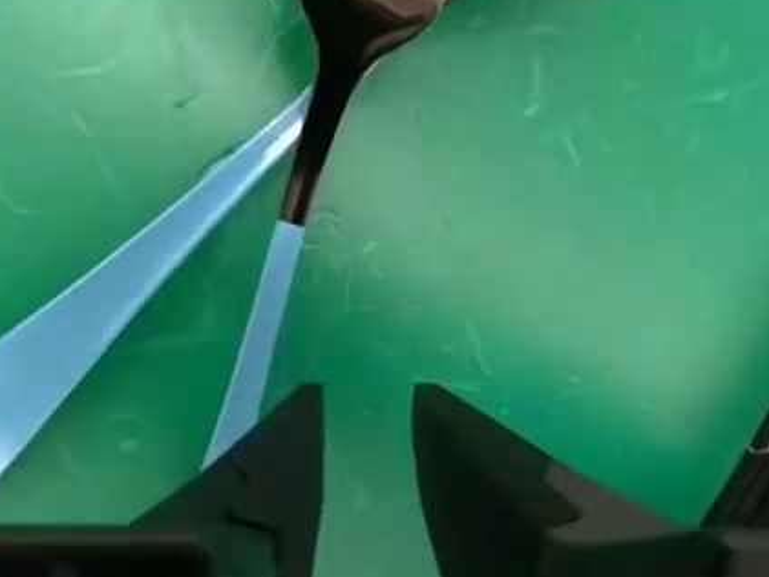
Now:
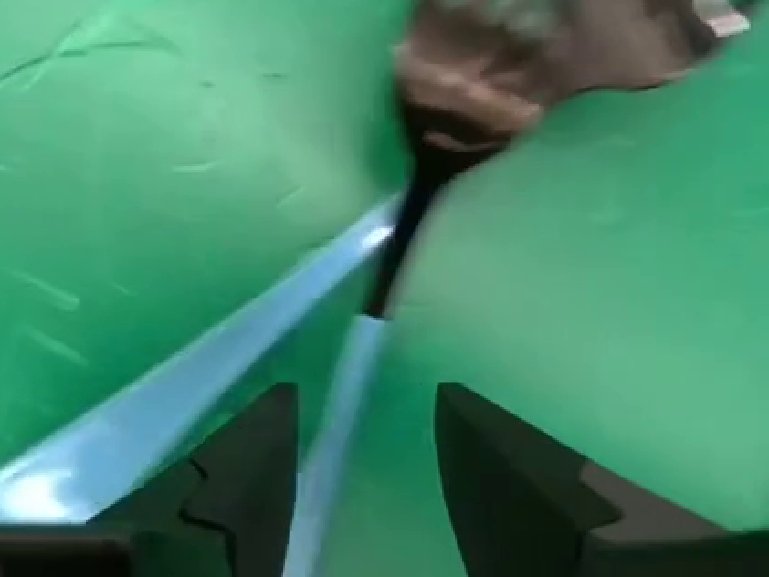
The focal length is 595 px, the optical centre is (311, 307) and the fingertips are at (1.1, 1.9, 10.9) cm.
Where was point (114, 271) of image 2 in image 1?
[6, 189]
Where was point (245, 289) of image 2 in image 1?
[153, 202]
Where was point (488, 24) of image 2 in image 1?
out of view
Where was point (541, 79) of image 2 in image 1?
out of view
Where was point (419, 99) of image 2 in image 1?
out of view
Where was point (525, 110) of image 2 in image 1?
out of view
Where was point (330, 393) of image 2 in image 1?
[254, 304]
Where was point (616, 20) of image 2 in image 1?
out of view
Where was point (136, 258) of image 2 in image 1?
[29, 173]
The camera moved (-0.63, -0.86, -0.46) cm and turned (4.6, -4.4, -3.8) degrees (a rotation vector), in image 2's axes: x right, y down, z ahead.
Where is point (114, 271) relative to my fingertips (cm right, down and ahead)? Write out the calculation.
Same point in image 1: (6, 189)
Lens distortion: small
Without the rotation = (6, 189) rotated by (-4.6, 4.4, 3.8) degrees = (72, 224)
Parallax in y = 224 - 271 = -47 px
Pixels from centre = 224 - 307 = -83 px
Depth = (focal length · move down - pixels from centre · move ahead) / parallax = (595 · (-0.86) - (-83) · (-0.46)) / (-47) = (-511.7 - 38.18) / (-47) = -549.88 / (-47) = 11.7 cm
Right of the camera = (x - centre x) · depth / focal length = (114 - 311) · 11.7 / 595 = -3.9 cm
Down from the camera = (y - centre y) · depth / focal length = (271 - 307) · 11.7 / 595 = -0.7 cm
From the fingertips = (right, down, depth) - fingertips = (-3.9, -0.7, 11.7) - (1.1, 1.9, 10.9) = (-5.0, -2.6, 0.8) cm
Is that point where the fingertips would close? no
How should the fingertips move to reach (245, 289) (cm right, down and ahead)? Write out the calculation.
Same point in image 1: (153, 202)
Lens distortion: small
Without the rotation = (153, 202) rotated by (-4.6, 4.4, 3.8) degrees = (208, 244)
Parallax in y = 244 - 289 = -45 px
Pixels from centre = 244 - 307 = -63 px
Depth = (focal length · move down - pixels from centre · move ahead) / parallax = (595 · (-0.86) - (-63) · (-0.46)) / (-45) = (-511.7 - 28.98) / (-45) = -540.68 / (-45) = 12.0 cm
Right of the camera = (x - centre x) · depth / focal length = (245 - 311) · 12.0 / 595 = -1.3 cm
Down from the camera = (y - centre y) · depth / focal length = (289 - 307) · 12.0 / 595 = -0.4 cm
From the fingertips = (right, down, depth) - fingertips = (-1.3, -0.4, 12.0) - (1.1, 1.9, 10.9) = (-2.4, -2.3, 1.1) cm
Is that point where the fingertips would close? no
